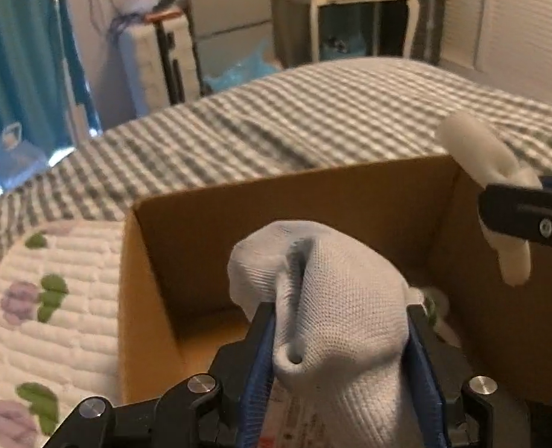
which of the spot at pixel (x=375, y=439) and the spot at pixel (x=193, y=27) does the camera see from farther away the spot at pixel (x=193, y=27)
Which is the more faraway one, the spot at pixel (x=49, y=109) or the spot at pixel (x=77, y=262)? the spot at pixel (x=49, y=109)
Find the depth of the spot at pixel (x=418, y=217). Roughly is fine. 10 inches
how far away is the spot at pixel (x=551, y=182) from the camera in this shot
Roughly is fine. 5 inches
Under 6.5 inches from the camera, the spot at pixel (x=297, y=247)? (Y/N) Y
